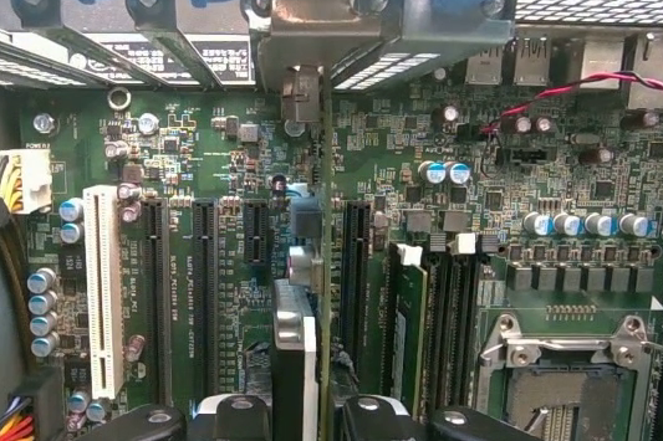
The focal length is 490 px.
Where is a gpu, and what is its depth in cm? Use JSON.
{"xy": [296, 375], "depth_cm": 13.3}
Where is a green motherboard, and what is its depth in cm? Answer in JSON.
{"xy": [223, 158], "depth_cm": 19.9}
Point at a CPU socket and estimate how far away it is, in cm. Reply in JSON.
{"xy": [564, 370], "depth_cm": 21.2}
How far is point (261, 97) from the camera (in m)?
0.195
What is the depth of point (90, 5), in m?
0.087
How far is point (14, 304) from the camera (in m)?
0.204
